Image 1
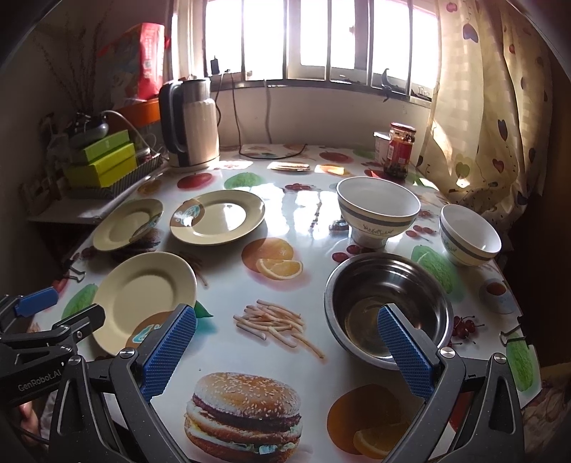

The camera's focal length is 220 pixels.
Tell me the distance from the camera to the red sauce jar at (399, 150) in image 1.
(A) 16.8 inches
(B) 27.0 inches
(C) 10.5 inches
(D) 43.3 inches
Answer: A
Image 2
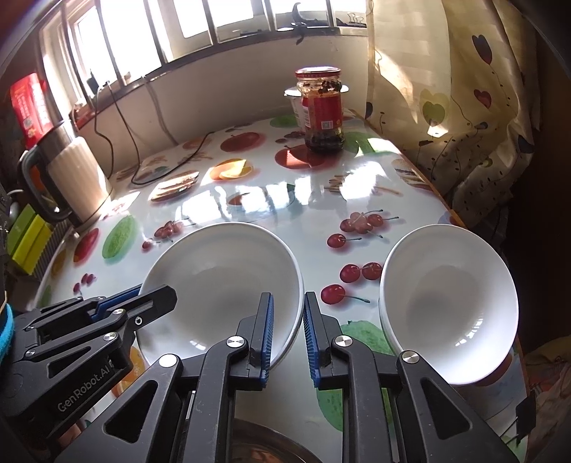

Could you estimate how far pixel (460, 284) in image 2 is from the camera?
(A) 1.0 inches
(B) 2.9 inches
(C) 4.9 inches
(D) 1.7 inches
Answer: C
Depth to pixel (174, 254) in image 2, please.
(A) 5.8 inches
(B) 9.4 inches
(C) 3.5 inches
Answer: A
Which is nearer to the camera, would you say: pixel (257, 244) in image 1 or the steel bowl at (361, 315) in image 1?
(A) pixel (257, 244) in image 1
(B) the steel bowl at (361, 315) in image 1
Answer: B
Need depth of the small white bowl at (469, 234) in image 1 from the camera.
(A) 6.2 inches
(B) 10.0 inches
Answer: B
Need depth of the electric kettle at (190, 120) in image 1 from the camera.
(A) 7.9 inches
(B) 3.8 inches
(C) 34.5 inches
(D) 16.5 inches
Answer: D
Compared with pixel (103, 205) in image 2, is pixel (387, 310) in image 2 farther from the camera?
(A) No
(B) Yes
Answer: A
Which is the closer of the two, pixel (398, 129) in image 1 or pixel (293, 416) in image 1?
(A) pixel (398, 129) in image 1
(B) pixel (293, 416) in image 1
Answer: B
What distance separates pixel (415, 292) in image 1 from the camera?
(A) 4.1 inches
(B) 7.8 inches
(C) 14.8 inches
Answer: B
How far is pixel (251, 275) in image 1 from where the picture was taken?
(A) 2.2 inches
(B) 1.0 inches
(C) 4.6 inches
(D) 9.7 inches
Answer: D
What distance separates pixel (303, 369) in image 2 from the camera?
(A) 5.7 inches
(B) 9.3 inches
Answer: A
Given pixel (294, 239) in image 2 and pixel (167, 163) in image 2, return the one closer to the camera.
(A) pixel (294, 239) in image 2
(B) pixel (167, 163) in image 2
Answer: A
